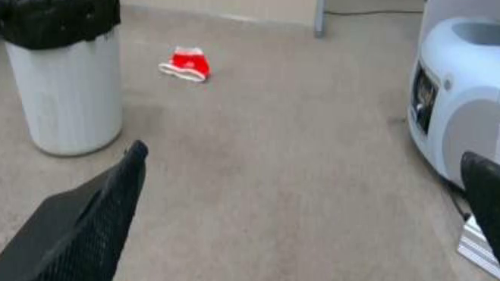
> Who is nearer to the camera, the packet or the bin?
the bin
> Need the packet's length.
13.0 cm
